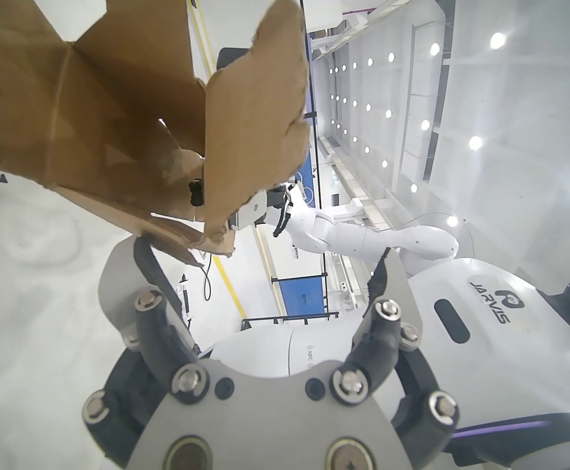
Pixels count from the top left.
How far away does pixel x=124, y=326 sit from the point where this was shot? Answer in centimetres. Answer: The camera is 7cm from pixel x=124, y=326.
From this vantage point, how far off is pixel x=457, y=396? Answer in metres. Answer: 0.24m.
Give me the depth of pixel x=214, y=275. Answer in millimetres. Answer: Pixel x=214, y=275 sits about 1940mm away.
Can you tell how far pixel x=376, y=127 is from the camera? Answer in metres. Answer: The camera is 5.78m from pixel x=376, y=127.
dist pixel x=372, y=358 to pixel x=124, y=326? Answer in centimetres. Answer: My estimate is 8cm.
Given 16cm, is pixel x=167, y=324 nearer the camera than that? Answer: yes
